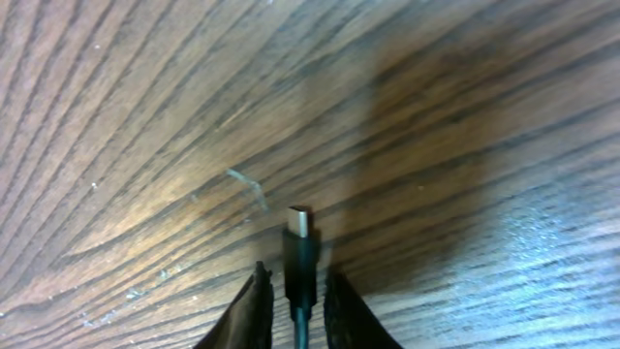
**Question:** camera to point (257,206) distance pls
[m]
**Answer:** 0.096

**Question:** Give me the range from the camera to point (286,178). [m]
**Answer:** 0.089

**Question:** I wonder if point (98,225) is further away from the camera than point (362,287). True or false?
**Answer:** True

